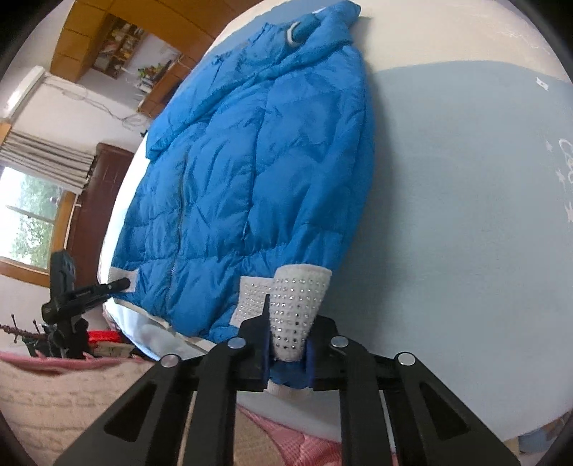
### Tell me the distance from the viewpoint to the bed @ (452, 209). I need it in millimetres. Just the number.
105

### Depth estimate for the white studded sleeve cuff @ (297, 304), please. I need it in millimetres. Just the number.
89

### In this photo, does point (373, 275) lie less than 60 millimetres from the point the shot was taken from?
No

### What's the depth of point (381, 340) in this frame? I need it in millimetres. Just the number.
114

